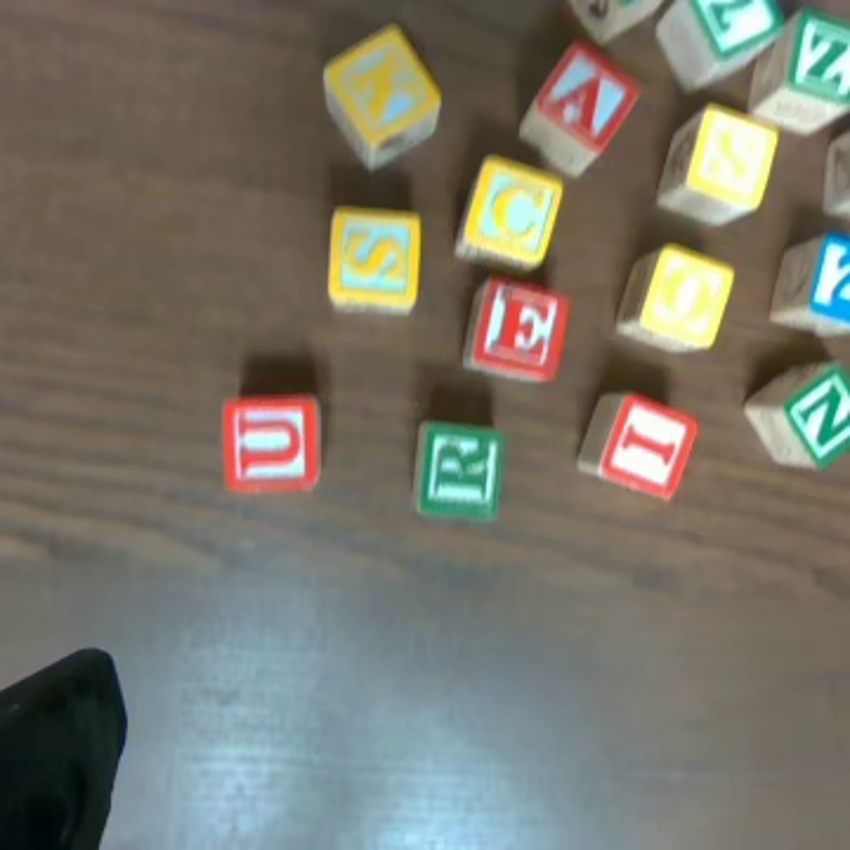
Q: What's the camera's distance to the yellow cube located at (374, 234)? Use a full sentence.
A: The yellow cube located at (374, 234) has a depth from the camera of 10 inches.
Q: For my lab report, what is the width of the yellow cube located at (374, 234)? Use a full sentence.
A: Width-wise, the yellow cube located at (374, 234) comes in at 1 inch.
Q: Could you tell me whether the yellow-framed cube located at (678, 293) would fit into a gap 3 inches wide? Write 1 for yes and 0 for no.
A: 1
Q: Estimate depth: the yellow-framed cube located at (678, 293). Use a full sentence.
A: The depth at the yellow-framed cube located at (678, 293) is 11 inches.
